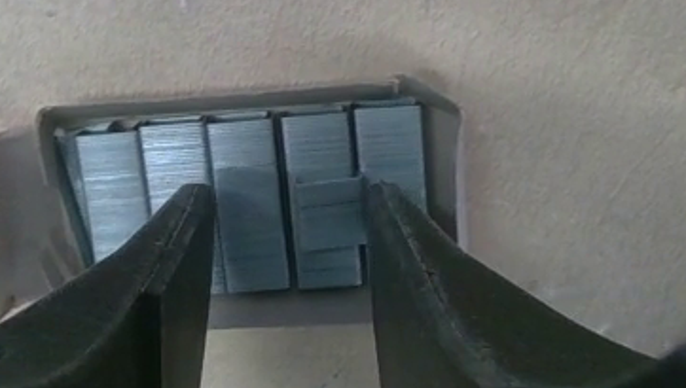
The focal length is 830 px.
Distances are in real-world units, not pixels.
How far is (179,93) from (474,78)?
0.057 m

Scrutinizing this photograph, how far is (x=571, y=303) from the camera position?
173 millimetres

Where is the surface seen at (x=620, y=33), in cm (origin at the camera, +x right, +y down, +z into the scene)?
(5.2, -3.1, 15.6)

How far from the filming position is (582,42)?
156 mm

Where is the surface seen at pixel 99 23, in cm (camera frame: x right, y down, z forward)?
(-4.7, -3.3, 15.3)

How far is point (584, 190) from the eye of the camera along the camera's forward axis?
0.165 metres

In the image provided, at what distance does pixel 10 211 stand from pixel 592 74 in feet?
0.384

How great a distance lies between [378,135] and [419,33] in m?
0.021

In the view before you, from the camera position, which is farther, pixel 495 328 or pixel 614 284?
pixel 614 284

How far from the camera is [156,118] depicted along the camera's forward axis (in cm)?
15.5

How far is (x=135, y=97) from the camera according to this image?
0.157 m

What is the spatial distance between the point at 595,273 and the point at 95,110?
104mm

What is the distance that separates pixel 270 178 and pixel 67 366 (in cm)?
9.1

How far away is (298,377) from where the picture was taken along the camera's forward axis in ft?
0.579

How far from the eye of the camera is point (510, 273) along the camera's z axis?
0.170 meters

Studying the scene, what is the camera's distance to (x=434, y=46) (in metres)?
0.156

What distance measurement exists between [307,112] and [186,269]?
5.3cm

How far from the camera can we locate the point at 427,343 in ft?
0.268

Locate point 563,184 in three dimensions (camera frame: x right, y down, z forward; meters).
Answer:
(0.043, -0.002, 0.165)
